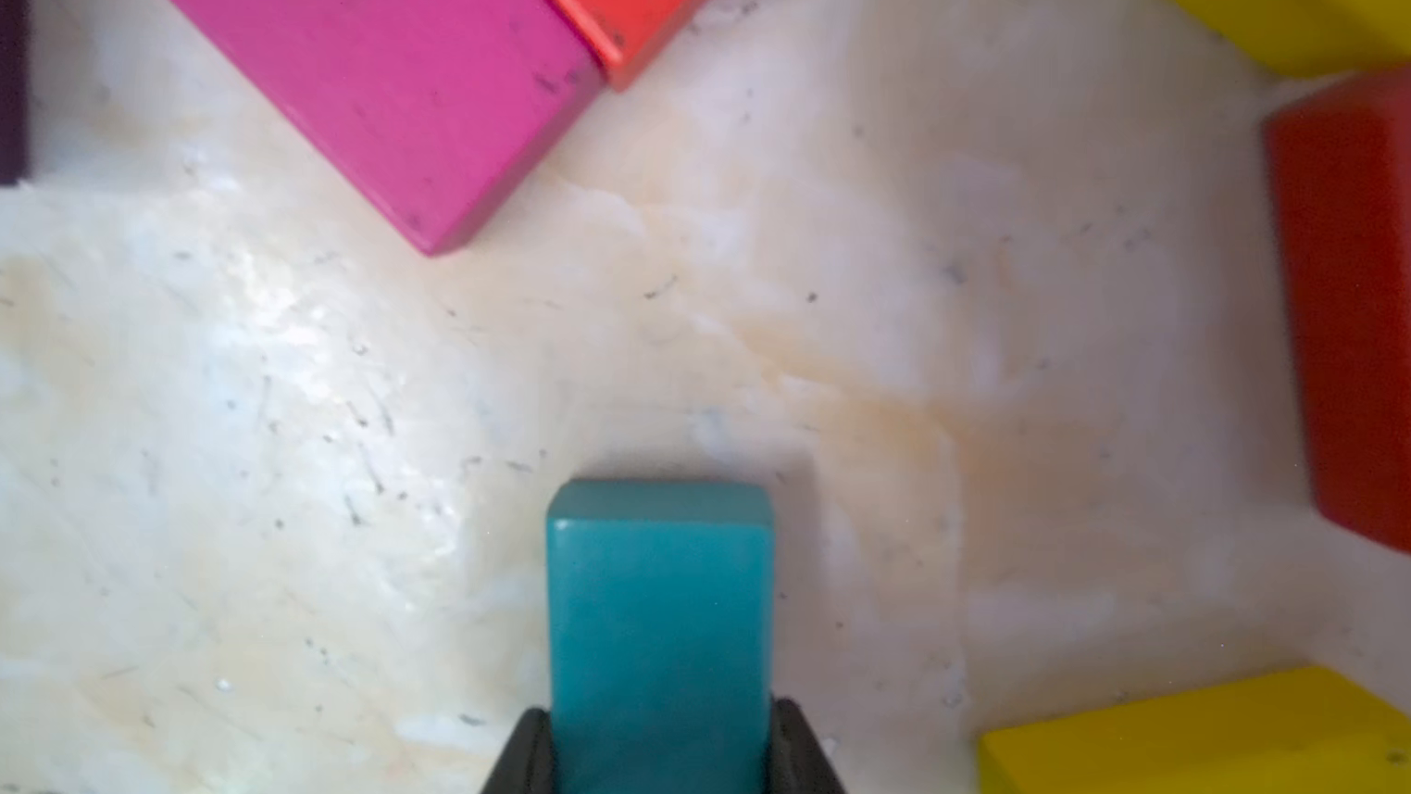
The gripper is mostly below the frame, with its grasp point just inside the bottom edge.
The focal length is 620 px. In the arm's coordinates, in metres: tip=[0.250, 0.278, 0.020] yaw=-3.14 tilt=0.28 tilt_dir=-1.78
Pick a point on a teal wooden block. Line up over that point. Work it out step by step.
Teal wooden block: pixel (657, 621)
Going straight down, the gripper lands at: (653, 741)
Offset right in the image ≈ 0.000 m
Offset up in the image ≈ 0.024 m
Image right, in the arm's axes = (cos(yaw), sin(yaw)) = (cos(-3.14), sin(-3.14)) = (-1.000, -0.002)
Image up, in the arm's axes = (-sin(yaw), cos(yaw)) = (0.002, -1.000)
Move = offset right × image right + offset up × image up = 0.000 × (-1.000, -0.002) + 0.024 × (0.002, -1.000) = (0.000, -0.024) m
Target = tip + move = (0.250, 0.278) + (0.000, -0.024) = (0.250, 0.254) m
Distance to move = √(0.000² + (-0.024)²) = 0.024 m
Already lined up (within 0.02 m)? 0.024 ≥ 0.02, so no
